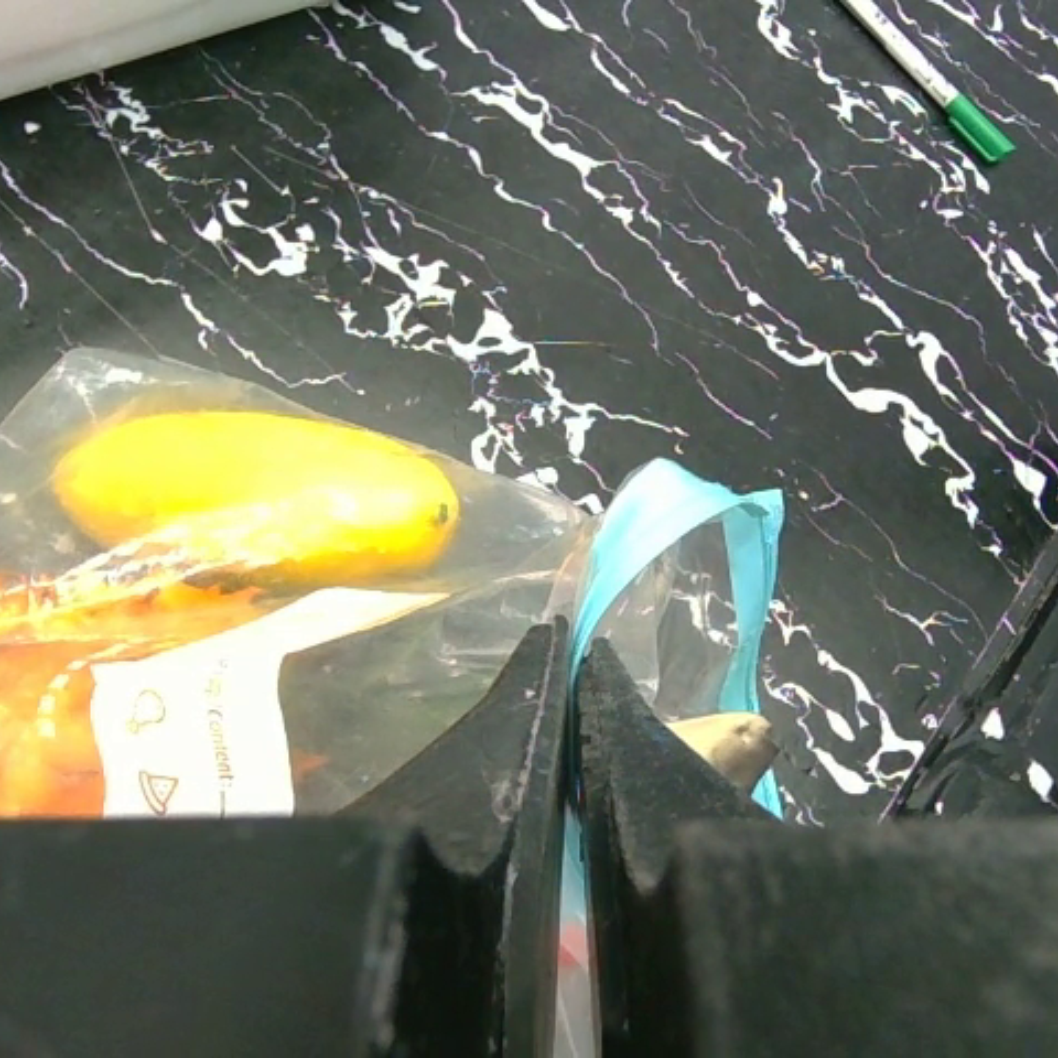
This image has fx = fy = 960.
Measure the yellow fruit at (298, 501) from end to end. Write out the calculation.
Actual size ≈ 12.6 cm
Edge pixels: (62, 459), (452, 530)
Size in the image = √((452 - 62)² + (530 - 459)²) = 396 px
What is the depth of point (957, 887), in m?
0.033
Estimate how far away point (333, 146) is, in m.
0.384
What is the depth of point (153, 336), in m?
0.338
